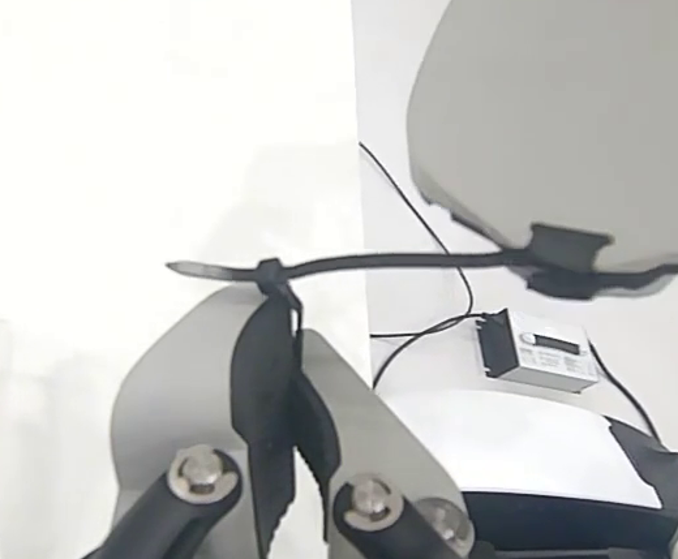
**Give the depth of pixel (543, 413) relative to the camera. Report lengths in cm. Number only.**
81.1

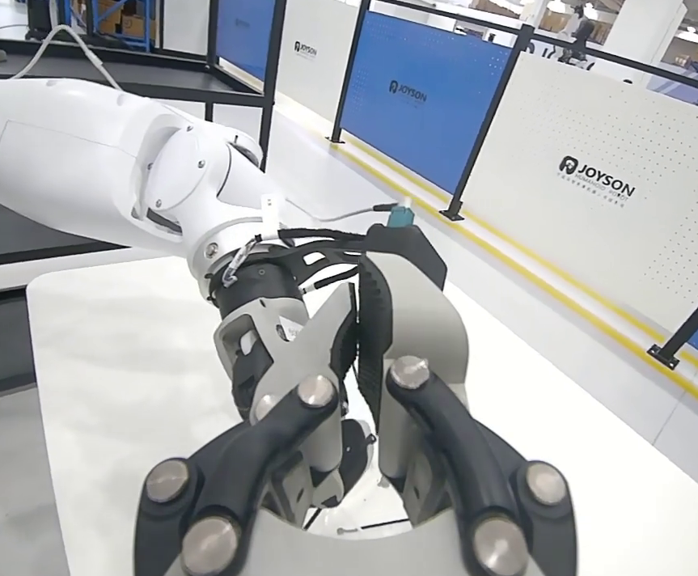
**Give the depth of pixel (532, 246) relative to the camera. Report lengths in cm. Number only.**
169.9

